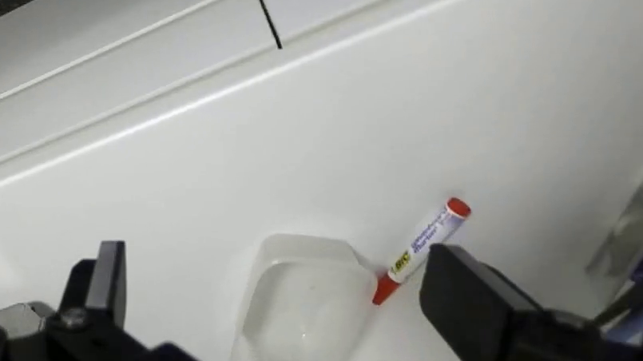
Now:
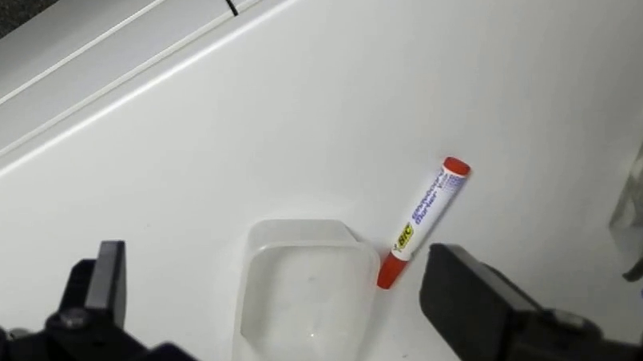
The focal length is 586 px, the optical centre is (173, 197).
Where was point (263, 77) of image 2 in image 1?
[297, 110]
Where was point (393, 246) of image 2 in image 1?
[390, 268]
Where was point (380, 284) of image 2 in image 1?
[374, 301]
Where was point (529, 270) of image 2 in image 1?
hidden
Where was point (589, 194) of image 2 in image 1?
[573, 243]
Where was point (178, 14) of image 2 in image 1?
[220, 30]
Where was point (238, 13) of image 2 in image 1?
[281, 45]
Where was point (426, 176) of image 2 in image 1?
[429, 212]
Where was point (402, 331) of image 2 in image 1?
[384, 341]
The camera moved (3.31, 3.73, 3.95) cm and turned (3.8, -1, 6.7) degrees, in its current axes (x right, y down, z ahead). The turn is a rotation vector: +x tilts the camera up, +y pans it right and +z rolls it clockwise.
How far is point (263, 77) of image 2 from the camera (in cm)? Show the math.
Same point in image 1: (297, 110)
Lens distortion: small
With the camera's turn undone = (297, 110) rotated by (-3.8, 1, -6.7) degrees = (298, 135)
Shift in y = 135 − 77 = 58 px
Pixels from centre = 135 − 197 = -62 px
Depth = (focal length × move down − pixels from centre × move ahead) ÷ shift = (586 × 3.73 − (-62) × 3.95) ÷ 58 = (2185.78 − (-244.9)) ÷ 58 = 2430.68 ÷ 58 = 41.9 cm
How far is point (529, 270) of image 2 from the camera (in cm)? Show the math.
Same point in image 1: hidden, so can't triangulate
Depth by eye ≈ 54.4 cm
